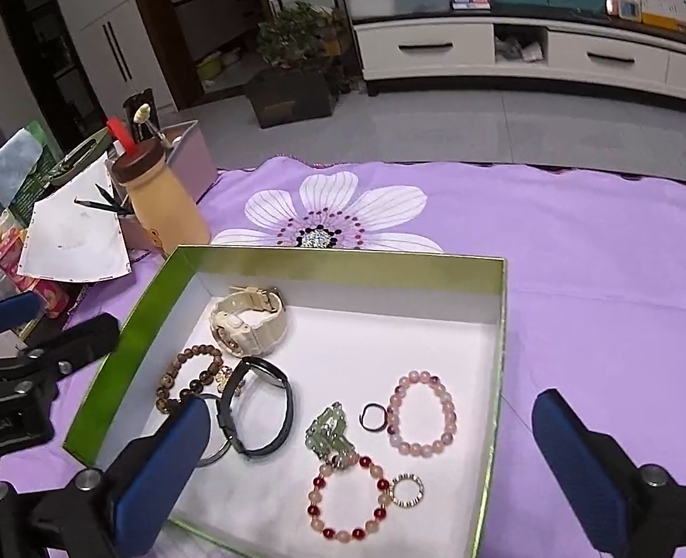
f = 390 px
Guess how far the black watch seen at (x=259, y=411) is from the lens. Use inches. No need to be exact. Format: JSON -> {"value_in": 11}
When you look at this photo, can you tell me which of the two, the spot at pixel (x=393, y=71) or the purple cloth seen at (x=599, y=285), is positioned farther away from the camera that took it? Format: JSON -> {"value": "spot at pixel (x=393, y=71)"}
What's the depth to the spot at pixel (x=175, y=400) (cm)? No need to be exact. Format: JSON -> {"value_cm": 30}
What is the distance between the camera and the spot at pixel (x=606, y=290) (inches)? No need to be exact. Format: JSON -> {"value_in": 11}
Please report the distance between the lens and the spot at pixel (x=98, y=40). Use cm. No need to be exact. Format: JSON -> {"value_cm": 199}
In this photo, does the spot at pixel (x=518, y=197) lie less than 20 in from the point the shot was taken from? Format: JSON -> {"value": true}
